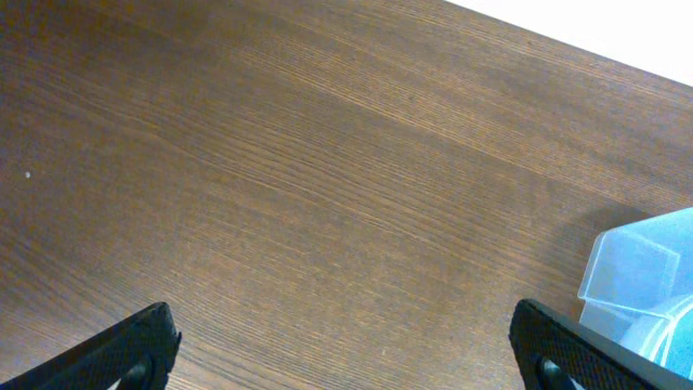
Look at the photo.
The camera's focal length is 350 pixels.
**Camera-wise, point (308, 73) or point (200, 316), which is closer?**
point (200, 316)

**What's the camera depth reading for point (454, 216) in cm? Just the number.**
31.6

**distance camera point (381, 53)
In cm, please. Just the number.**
34.7

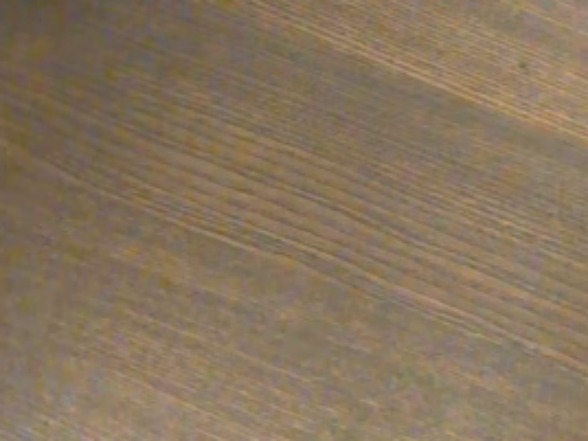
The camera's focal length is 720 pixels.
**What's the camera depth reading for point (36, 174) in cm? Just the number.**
34.3

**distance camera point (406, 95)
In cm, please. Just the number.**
33.3

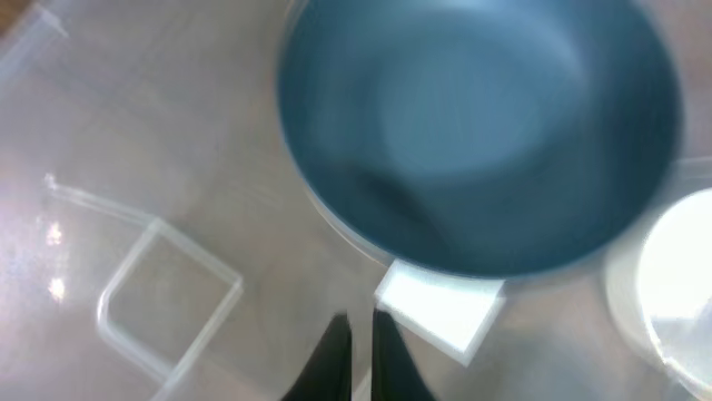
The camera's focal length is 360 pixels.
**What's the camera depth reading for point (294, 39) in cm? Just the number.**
20.1

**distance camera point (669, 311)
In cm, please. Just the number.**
25.3

